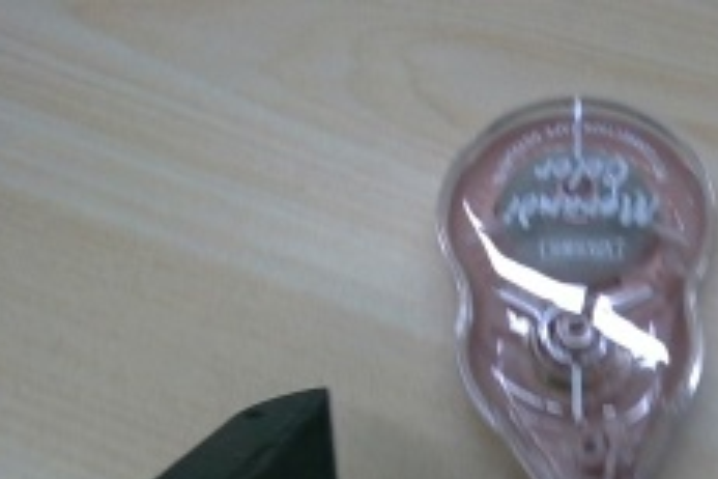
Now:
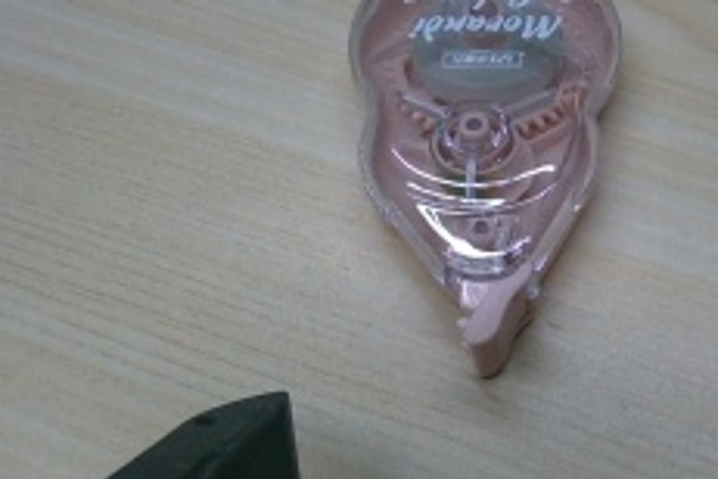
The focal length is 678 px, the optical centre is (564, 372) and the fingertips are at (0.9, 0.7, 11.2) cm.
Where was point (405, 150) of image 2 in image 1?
[503, 345]
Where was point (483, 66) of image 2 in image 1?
[583, 259]
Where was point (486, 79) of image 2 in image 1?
[586, 272]
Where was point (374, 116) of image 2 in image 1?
[471, 308]
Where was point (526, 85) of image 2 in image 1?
[626, 276]
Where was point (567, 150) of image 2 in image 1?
[668, 341]
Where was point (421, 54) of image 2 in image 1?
[517, 241]
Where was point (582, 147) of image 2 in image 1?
[683, 340]
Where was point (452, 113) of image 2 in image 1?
[553, 314]
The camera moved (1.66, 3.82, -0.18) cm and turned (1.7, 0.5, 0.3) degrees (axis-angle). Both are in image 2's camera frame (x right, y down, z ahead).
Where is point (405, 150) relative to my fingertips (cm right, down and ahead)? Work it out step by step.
Same point in image 1: (503, 345)
Lens distortion: small
With the camera's turn undone = (503, 345) rotated by (-1.7, -0.5, -0.3) degrees = (497, 365)
Disparity in y = 365 − 150 = 215 px
Pixels from centre = 365 − 372 = -7 px
Depth = (focal length × move down − pixels from centre × move ahead) ÷ disparity = (678 × 3.82 − (-7) × (-0.18)) ÷ 215 = (2589.96 − 1.26) ÷ 215 = 2588.7 ÷ 215 = 12.0 cm
Right of the camera = (x − centre x) × depth ÷ focal length = (405 − 564) × 12.0 ÷ 678 = -2.8 cm
Down from the camera = (y − centre y) × depth ÷ focal length = (150 − 372) × 12.0 ÷ 678 = -3.9 cm
From the fingertips = (right, down, depth) − fingertips = (-2.8, -3.9, 12.0) − (0.9, 0.7, 11.2) = (-3.7, -4.6, 0.8) cm
If I closed now, would that point be between the fingertips? no
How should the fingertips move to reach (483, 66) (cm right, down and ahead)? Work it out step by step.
Same point in image 1: (583, 259)
Lens distortion: small
With the camera's turn undone = (583, 259) rotated by (-1.7, -0.5, -0.3) degrees = (576, 280)
Disparity in y = 280 − 66 = 214 px
Pixels from centre = 280 − 372 = -92 px
Depth = (focal length × move down − pixels from centre × move ahead) ÷ disparity = (678 × 3.82 − (-92) × (-0.18)) ÷ 214 = (2589.96 − 16.56) ÷ 214 = 2573.4 ÷ 214 = 12.0 cm
Right of the camera = (x − centre x) × depth ÷ focal length = (483 − 564) × 12.0 ÷ 678 = -1.4 cm
Down from the camera = (y − centre y) × depth ÷ focal length = (66 − 372) × 12.0 ÷ 678 = -5.4 cm
From the fingertips = (right, down, depth) − fingertips = (-1.4, -5.4, 12.0) − (0.9, 0.7, 11.2) = (-2.3, -6.1, 0.8) cm
If I closed now, would that point be between the fingertips? no
